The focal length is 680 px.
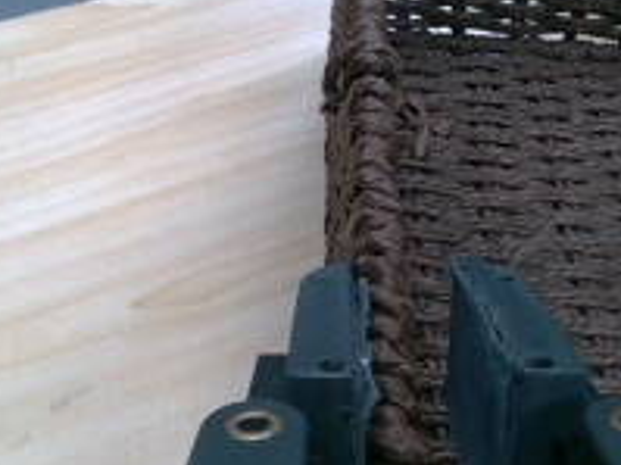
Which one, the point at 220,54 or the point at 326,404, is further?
the point at 220,54

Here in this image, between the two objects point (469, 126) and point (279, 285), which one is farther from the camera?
point (469, 126)

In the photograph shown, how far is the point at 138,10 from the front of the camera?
341 mm

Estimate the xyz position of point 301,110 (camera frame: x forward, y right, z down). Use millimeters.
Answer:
(296, -4, -52)

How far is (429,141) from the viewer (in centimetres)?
26.4

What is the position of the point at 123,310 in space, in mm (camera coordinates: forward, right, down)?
(235, -64, 27)

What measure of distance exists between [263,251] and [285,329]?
0.113ft

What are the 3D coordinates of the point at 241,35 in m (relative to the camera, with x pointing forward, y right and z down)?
(0.329, -0.032, -0.092)

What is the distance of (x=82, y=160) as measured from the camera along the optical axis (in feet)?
0.918

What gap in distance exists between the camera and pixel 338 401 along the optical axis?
0.253ft

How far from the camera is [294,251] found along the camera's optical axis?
0.250 meters

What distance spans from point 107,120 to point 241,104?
5.7cm

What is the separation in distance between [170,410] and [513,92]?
0.188 meters

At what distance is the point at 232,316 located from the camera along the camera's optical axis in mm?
233

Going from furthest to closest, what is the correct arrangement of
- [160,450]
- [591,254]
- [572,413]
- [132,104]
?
[132,104] > [591,254] > [160,450] > [572,413]

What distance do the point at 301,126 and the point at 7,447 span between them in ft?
0.541

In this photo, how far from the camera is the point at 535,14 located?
0.301m

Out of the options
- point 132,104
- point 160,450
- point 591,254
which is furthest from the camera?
point 132,104

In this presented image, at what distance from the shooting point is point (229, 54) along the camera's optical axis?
0.320 metres

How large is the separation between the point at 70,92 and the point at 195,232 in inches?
3.94

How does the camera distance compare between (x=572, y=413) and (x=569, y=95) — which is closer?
(x=572, y=413)

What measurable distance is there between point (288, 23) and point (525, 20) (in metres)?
0.110

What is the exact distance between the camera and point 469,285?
9.8 cm
